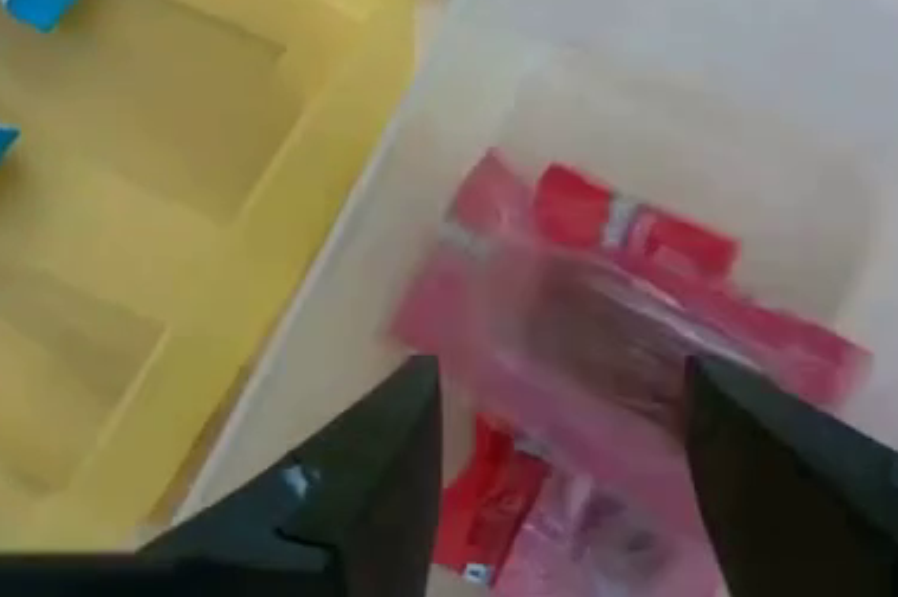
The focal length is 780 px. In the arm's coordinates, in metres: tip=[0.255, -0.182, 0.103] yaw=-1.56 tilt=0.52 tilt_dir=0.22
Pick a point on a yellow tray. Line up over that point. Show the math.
Yellow tray: at (5, 351)
Spot straight below the gripper: (589, 392)
Offset right in the picture ≈ -0.171 m
Offset up in the picture ≈ 0.010 m
Picture right, in the arm's axes = (cos(yaw), sin(yaw)) = (cos(-1.56), sin(-1.56)) = (0.011, -1.000)
Picture up, in the arm's axes = (-sin(yaw), cos(yaw)) = (1.000, 0.011)
Move = offset right × picture right + offset up × picture up = -0.171 × (0.011, -1.000) + 0.010 × (1.000, 0.011) = (0.008, 0.171) m
Target = tip + move = (0.255, -0.182) + (0.008, 0.171) = (0.263, -0.011) m
Length of the move = √(0.008² + 0.171²) = 0.171 m
Lined up before moving (within 0.02 m)? 0.171 ≥ 0.02, so no
